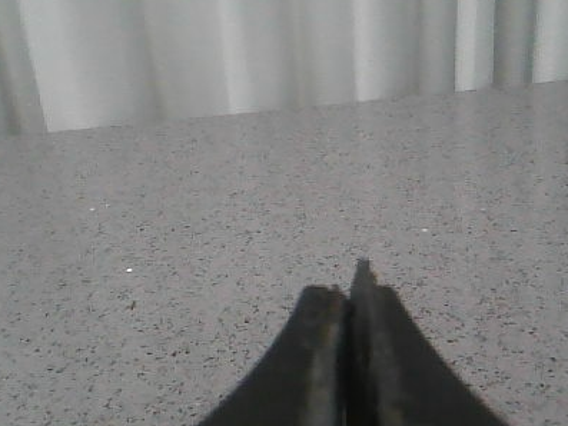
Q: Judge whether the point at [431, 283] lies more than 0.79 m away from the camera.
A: nope
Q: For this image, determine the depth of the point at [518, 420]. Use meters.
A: approx. 0.319 m
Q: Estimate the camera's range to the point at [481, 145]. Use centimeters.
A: approx. 59.4 cm
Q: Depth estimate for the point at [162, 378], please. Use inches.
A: approx. 14.8 in
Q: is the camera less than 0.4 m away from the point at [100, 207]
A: nope
